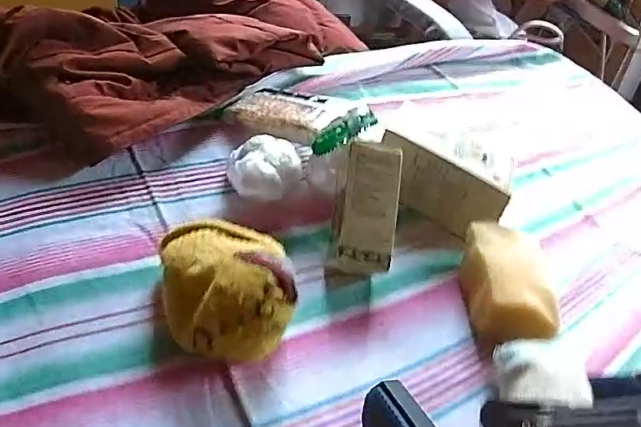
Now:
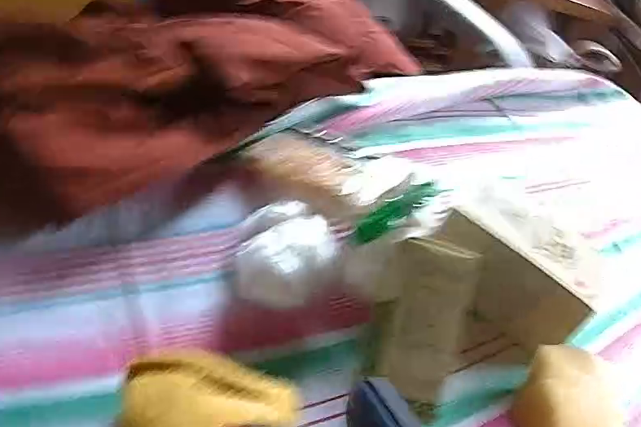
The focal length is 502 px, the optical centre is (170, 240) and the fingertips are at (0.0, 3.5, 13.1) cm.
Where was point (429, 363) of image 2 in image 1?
[378, 225]
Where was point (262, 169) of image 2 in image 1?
[243, 118]
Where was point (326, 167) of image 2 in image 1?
[290, 109]
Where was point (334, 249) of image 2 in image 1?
[301, 161]
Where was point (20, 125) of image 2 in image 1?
[65, 87]
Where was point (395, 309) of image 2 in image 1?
[346, 190]
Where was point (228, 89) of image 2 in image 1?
[213, 62]
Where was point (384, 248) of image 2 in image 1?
[337, 156]
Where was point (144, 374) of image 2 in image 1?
[173, 239]
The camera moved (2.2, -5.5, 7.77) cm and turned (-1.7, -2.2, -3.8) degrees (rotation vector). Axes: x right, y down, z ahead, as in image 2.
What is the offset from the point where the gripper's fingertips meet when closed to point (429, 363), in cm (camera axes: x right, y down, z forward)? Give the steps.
In image 1: (378, 225)
Lens distortion: too large to triangulate
Estimated depth: about 17.1 cm
Right of the camera: about 10.0 cm
Down from the camera: about 4.7 cm
From the fingertips = (right, down, depth) - fingertips = (10.0, 4.7, 17.1) - (0.0, 3.5, 13.1) = (10.0, 1.2, 4.0) cm
Between the fingers? no
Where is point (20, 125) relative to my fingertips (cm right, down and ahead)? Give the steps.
In image 1: (65, 87)
Lens distortion: small
Without the rotation = (65, 87) rotated by (1.7, 2.2, 3.8) degrees = (95, 66)
Parallax in x = 95 - 20 = 75 px
Pixels from centre = 95 - 170 = -75 px
Depth = (focal length * move right - pixels from centre * move ahead) / parallax = (502 * 2.2 - (-75) * 7.77) / 75 = (1104.4 - (-582.75)) / 75 = 1687.15 / 75 = 22.5 cm
Right of the camera: about -7.1 cm
Down from the camera: about -5.4 cm
From the fingertips = (right, down, depth) - fingertips = (-7.1, -5.4, 22.5) - (0.0, 3.5, 13.1) = (-7.1, -8.9, 9.4) cm
Between the fingers? no
